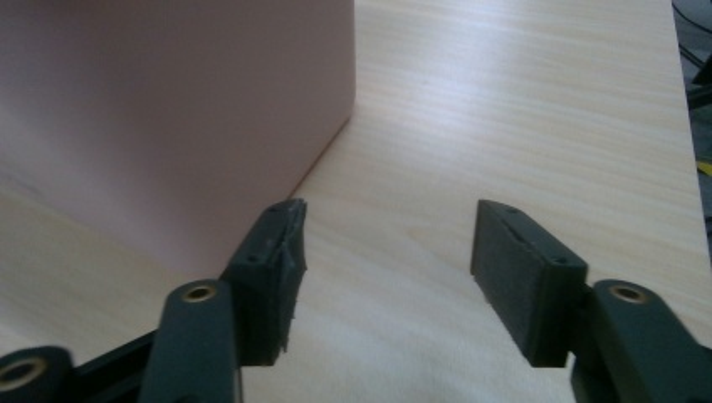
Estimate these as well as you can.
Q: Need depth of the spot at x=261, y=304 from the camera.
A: About 7.0 cm.
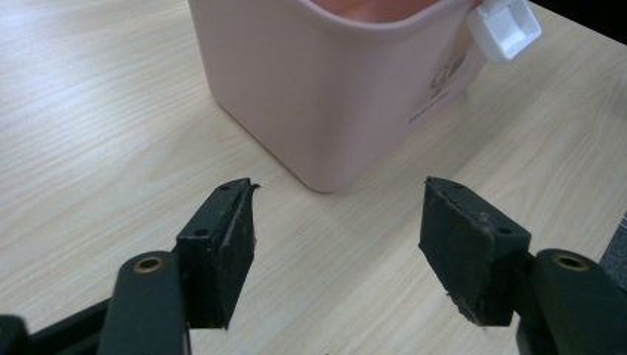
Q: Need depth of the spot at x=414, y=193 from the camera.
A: About 22.9 cm.
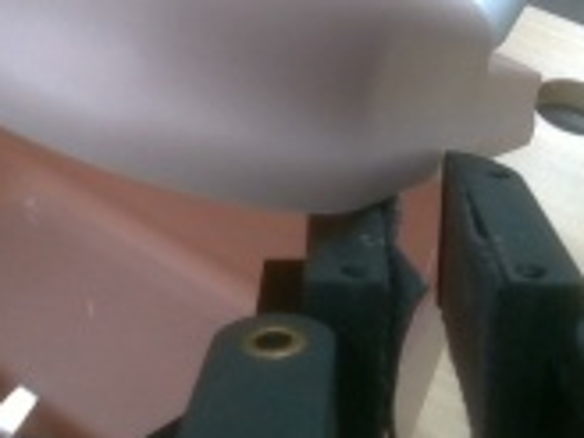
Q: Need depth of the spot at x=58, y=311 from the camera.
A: About 31.1 cm.
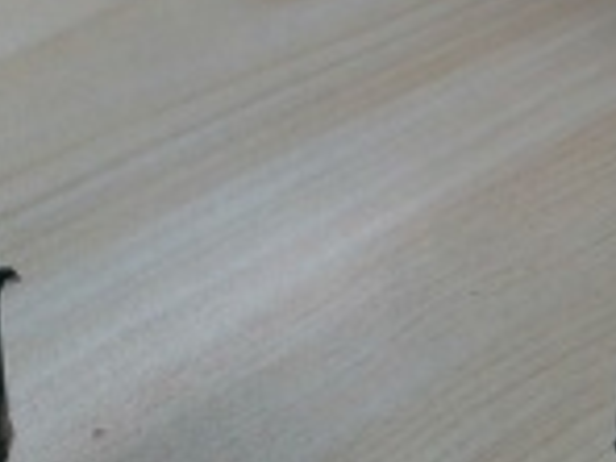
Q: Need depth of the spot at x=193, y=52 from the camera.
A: About 16.6 cm.
